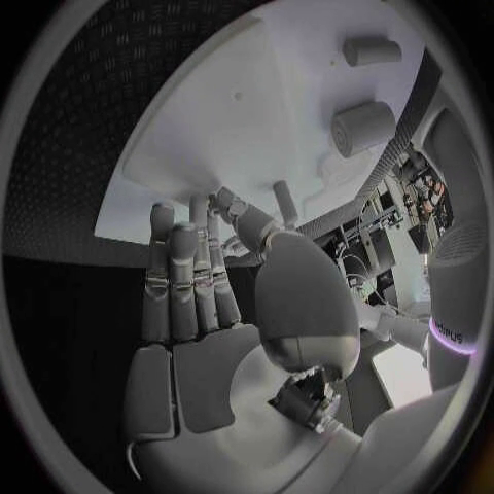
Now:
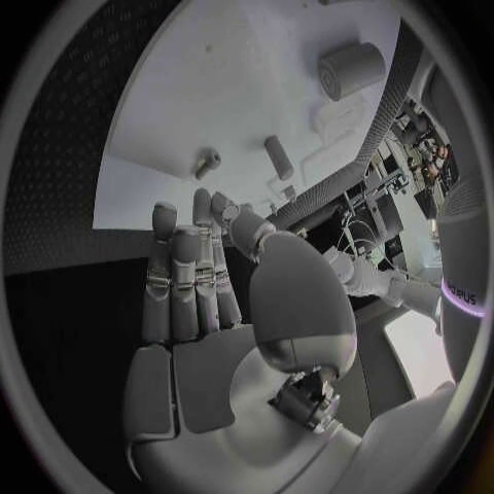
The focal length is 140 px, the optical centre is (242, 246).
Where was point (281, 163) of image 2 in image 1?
[286, 207]
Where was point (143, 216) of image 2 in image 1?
[144, 232]
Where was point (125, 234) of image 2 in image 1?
[124, 244]
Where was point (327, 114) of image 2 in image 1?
[334, 163]
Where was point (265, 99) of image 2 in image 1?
[280, 148]
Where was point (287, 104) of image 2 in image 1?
[299, 153]
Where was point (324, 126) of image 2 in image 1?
[329, 172]
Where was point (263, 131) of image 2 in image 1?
[274, 175]
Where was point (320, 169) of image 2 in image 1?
[320, 207]
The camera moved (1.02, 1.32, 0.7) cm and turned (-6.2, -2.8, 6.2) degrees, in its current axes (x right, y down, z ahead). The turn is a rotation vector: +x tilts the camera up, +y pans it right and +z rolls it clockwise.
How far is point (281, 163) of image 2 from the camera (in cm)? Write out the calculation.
In image 1: (286, 207)
Lens distortion: too large to triangulate
Depth ≈ 11.2 cm
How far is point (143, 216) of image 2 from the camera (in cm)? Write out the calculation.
In image 1: (144, 232)
Lens distortion: too large to triangulate
Depth ≈ 15.1 cm
